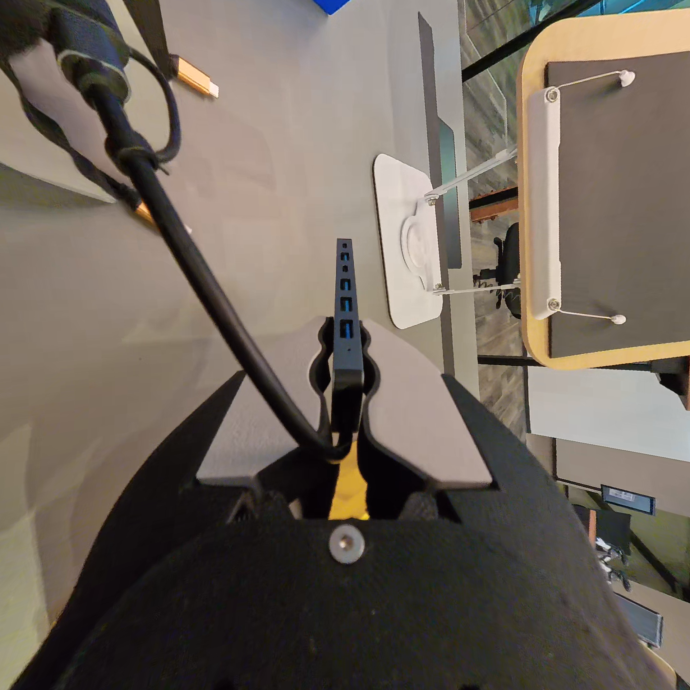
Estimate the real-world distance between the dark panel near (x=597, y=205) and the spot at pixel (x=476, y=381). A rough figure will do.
I get 43 cm.
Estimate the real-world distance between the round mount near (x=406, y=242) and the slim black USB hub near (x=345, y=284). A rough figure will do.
I get 30 cm.
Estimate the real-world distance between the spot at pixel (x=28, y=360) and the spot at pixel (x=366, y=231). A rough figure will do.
I get 31 cm.
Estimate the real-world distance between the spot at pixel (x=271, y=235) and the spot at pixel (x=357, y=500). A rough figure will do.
I get 25 cm.
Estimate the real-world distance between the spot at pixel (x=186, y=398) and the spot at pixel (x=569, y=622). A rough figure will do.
I get 21 cm.
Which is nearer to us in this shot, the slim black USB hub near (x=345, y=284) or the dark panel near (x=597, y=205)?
The slim black USB hub, I think.
